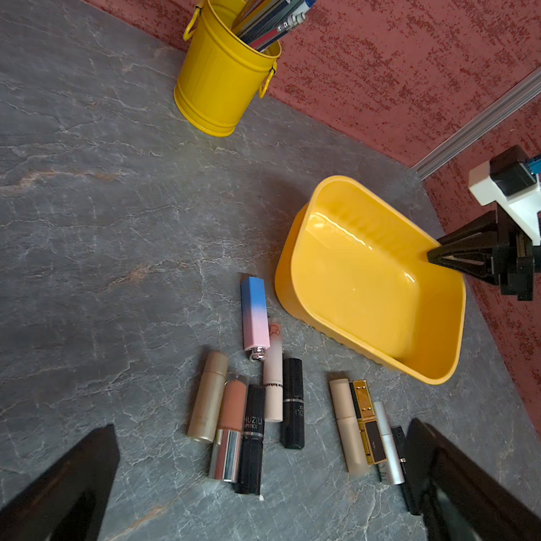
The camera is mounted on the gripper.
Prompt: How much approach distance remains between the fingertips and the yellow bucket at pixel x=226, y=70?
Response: About 337 mm

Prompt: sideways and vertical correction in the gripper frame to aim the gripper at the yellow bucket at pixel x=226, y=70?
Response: Left 39 mm / up 120 mm

